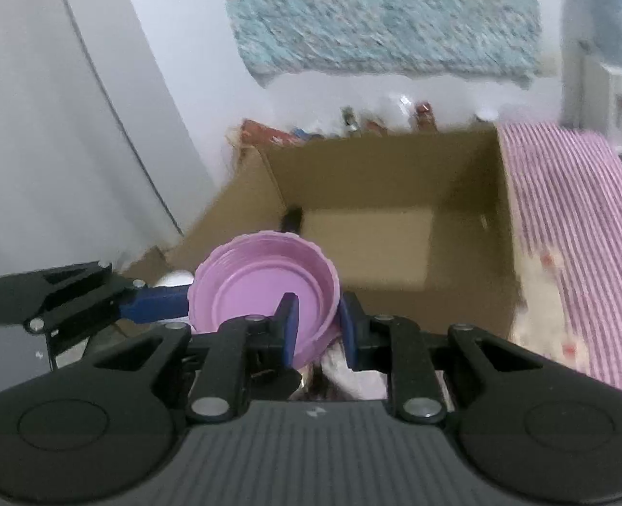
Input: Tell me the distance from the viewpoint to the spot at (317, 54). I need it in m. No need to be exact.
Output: I'd estimate 1.33 m.
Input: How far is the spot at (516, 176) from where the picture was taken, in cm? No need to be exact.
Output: Roughly 45 cm from the viewpoint.
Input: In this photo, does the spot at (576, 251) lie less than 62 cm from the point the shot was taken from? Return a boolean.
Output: true
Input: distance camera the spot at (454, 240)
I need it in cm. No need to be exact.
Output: Roughly 40 cm from the viewpoint.
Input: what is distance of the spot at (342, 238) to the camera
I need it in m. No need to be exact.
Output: It's about 0.46 m away.
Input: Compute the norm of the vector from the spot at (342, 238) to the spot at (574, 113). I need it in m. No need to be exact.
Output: Roughly 1.51 m.
